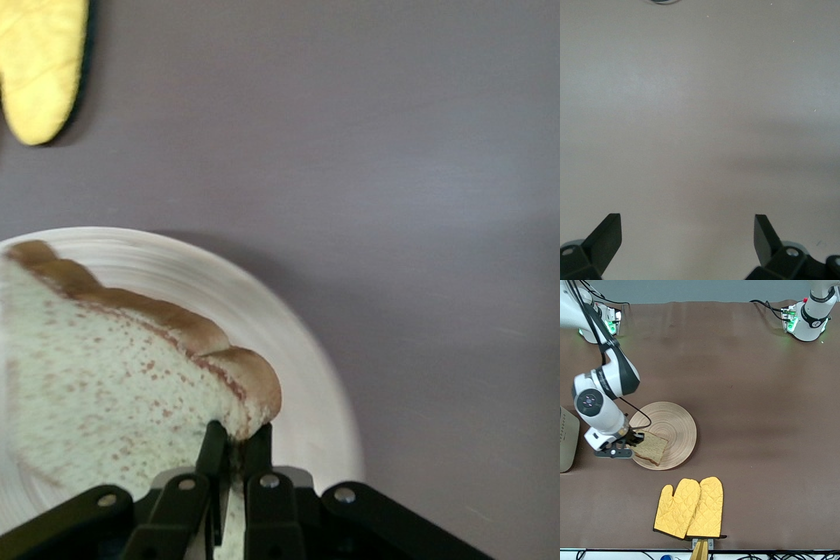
Which sits in front relative to the camera, the plate at pixel [290, 351] or the bread at pixel [116, 374]? Return JSON.

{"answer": "bread"}

What's the camera's distance to the spot at pixel [550, 284] in mm? Roughly is fine. Return JSON.

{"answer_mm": 292}

the depth at the spot at pixel [285, 75] in mm? Roughly is fine. Return JSON.

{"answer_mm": 280}

how about the spot at pixel [261, 42], is it farther than 100 mm from the camera
Return JSON.

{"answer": true}

What's the distance between the plate at pixel [290, 351] and the spot at pixel [550, 284] in mm? Roughly is fine. Return JSON.

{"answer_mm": 173}

What is the distance between the bread at pixel [116, 374] and the spot at pixel [255, 510], measured point to point in mm? Roughly is fine. Return JSON.

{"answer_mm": 82}

Figure out the depth difference between the spot at pixel [503, 307] and the closer spot at pixel [255, 510]
(in mm) Roughly is fine. Return JSON.

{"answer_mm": 189}

